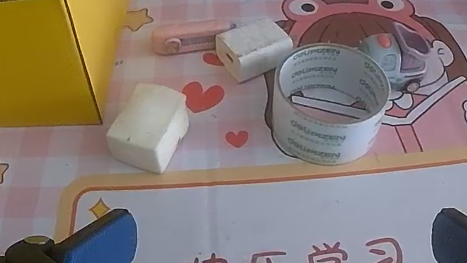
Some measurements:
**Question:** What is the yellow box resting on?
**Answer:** The yellow box is resting on the pink and white cartoon-printed mat.

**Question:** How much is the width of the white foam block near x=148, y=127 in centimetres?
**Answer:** approximately 4.7 cm

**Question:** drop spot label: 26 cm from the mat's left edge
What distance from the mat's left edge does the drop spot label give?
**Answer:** The label gives 26 cm from the mat's left edge.

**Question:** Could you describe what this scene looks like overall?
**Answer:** Several small items sit on a pink and white cartoon mat decorated with hearts, stars and a character in a frog-like hat. There is a roll of tape, a couple of whitish blocks, a pink tool-like item and a small grey toy-like object, with a yellow box at the upper left. Dark blue gripper fingers show at the bottom edge.

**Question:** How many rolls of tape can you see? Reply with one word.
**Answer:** One

